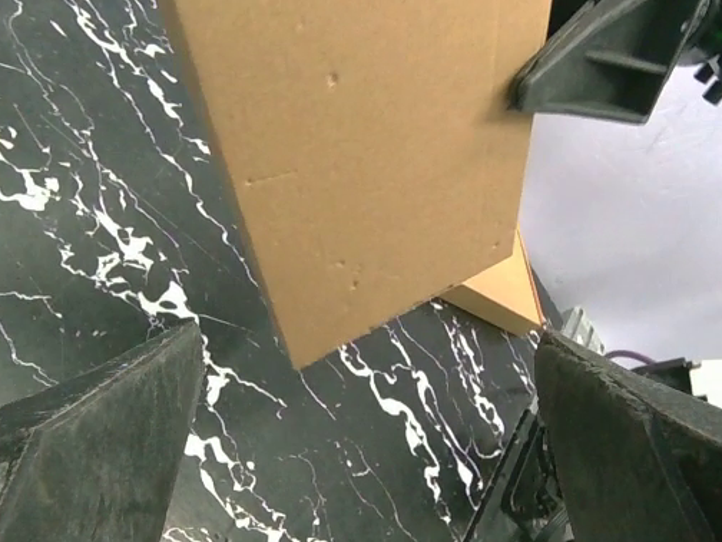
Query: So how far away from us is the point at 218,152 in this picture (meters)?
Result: About 0.175 m.
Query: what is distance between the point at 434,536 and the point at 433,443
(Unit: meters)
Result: About 0.065 m.
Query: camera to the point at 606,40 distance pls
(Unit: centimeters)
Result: About 22.2 cm.
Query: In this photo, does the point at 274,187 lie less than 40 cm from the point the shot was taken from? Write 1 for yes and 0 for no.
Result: 1
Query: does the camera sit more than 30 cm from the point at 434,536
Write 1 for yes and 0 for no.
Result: 1
